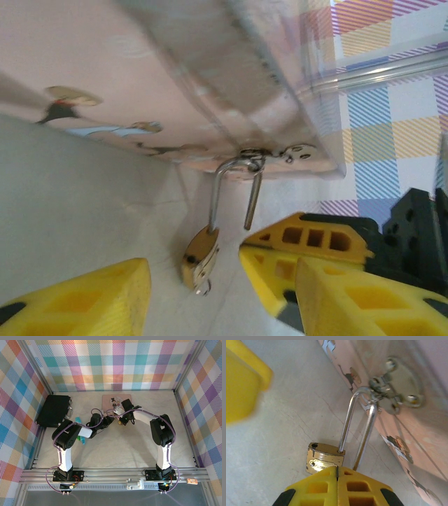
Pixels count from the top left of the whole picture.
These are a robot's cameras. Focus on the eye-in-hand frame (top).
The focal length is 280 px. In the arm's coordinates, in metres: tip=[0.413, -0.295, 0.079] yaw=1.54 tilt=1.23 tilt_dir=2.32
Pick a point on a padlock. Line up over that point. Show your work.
Padlock: at (200, 255)
Spot straight below the gripper: (105, 267)
Offset right in the image ~ 0.046 m
Offset up in the image ~ 0.003 m
Image right, in the arm's axes = (cos(yaw), sin(yaw)) = (cos(1.54), sin(1.54)) = (0.031, 1.000)
Image up, in the arm's axes = (-sin(yaw), cos(yaw)) = (-1.000, 0.031)
Move = offset right * image right + offset up * image up = 0.046 * (0.031, 1.000) + 0.003 * (-1.000, 0.031) = (-0.002, 0.046) m
Target = tip + move = (0.413, -0.295) + (-0.002, 0.046) = (0.411, -0.249) m
Length of the move = sqrt((-0.002)**2 + 0.046**2) = 0.046 m
Lined up before moving (within 0.02 m)? 0.046 >= 0.02, so no
